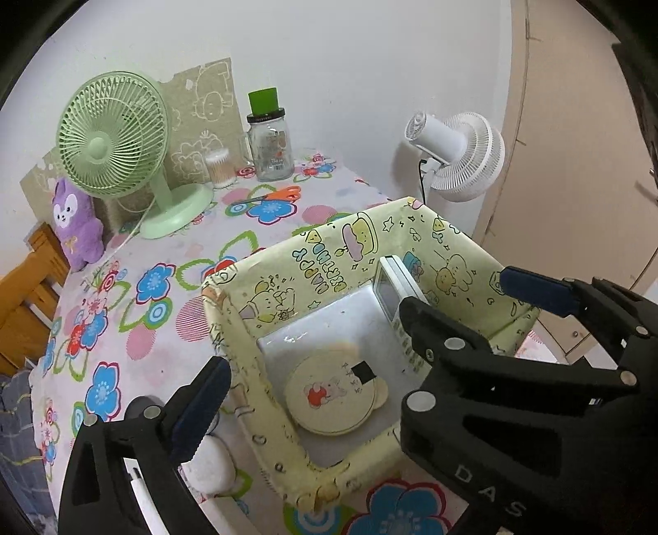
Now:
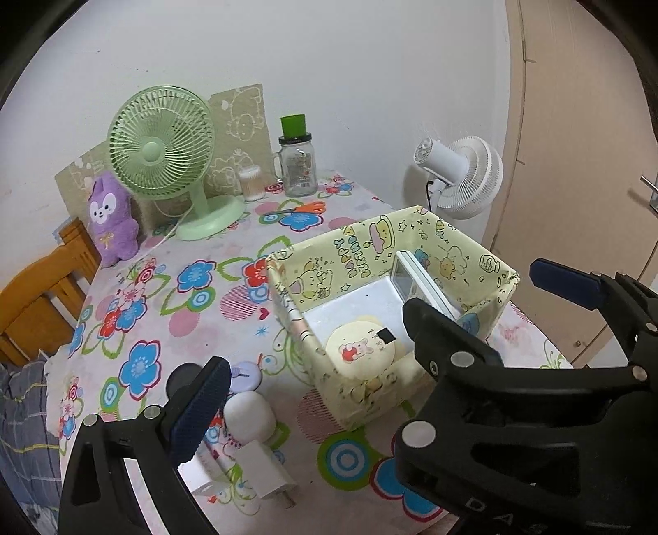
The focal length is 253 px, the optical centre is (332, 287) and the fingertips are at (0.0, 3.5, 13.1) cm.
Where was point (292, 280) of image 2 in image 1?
[241, 305]
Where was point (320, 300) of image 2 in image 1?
[283, 322]
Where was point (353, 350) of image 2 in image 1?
[322, 391]
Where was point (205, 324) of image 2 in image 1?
[160, 345]
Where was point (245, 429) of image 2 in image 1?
[203, 479]
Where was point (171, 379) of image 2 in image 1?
[128, 412]
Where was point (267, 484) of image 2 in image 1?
out of view
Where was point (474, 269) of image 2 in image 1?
[482, 287]
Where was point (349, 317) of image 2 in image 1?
[319, 342]
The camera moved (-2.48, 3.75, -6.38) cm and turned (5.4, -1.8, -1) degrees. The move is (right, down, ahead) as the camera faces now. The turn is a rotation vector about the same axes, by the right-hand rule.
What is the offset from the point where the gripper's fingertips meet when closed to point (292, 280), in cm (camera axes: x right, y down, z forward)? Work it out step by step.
Match in image 1: (241, 305)
Lens distortion: small
With the camera's turn undone = (241, 305) rotated by (-5.4, 1.8, 1) degrees = (248, 327)
Parallax in y = 327 - 280 = 47 px
Pixels from centre = 327 - 287 = 40 px
Depth = (focal length × move down - pixels from centre × move ahead) / parallax = (253 × 3.75 - 40 × (-6.38)) / 47 = (948.75 - (-255.2)) / 47 = 1203.95 / 47 = 25.6 cm
Right of the camera = (x - centre x) × depth / focal length = (292 - 332) × 25.6 / 253 = -4.0 cm
Down from the camera = (y - centre y) × depth / focal length = (280 - 287) × 25.6 / 253 = -0.7 cm
Offset = (right, down, depth) - fingertips = (-4.0, -0.7, 25.6) - (0.0, 3.5, 13.1) = (-4.0, -4.2, 12.5) cm
Between the fingers? no
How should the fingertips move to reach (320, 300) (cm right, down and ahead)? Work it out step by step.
Match in image 1: (283, 322)
Lens distortion: small
With the camera's turn undone = (283, 322) rotated by (-5.4, 1.8, 1) degrees = (290, 346)
Parallax in y = 346 - 300 = 46 px
Pixels from centre = 346 - 287 = 59 px
Depth = (focal length × move down - pixels from centre × move ahead) / parallax = (253 × 3.75 - 59 × (-6.38)) / 46 = (948.75 - (-376.42)) / 46 = 1325.17 / 46 = 28.8 cm
Right of the camera = (x - centre x) × depth / focal length = (320 - 332) × 28.8 / 253 = -1.4 cm
Down from the camera = (y - centre y) × depth / focal length = (300 - 287) × 28.8 / 253 = 1.5 cm
Offset = (right, down, depth) - fingertips = (-1.4, 1.5, 28.8) - (0.0, 3.5, 13.1) = (-1.4, -2.0, 15.7) cm
Between the fingers? no
